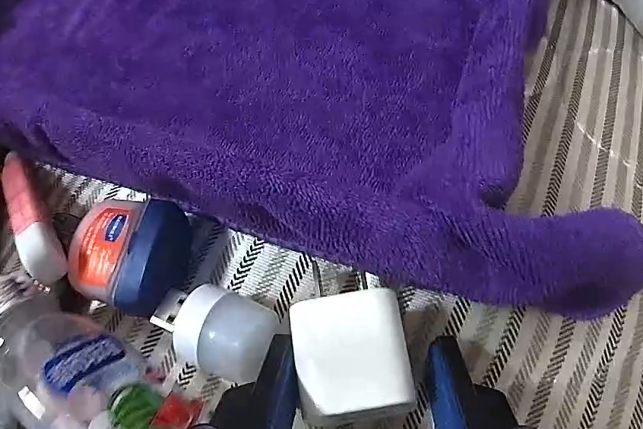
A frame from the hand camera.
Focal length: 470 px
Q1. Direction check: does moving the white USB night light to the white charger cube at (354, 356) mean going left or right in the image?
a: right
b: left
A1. a: right

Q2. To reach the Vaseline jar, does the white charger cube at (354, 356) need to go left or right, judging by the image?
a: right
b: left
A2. b: left

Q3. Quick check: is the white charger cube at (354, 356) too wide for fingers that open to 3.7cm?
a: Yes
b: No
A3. b: No

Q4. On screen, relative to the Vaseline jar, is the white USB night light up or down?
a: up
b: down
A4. b: down

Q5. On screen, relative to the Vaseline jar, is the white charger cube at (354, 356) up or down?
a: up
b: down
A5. b: down

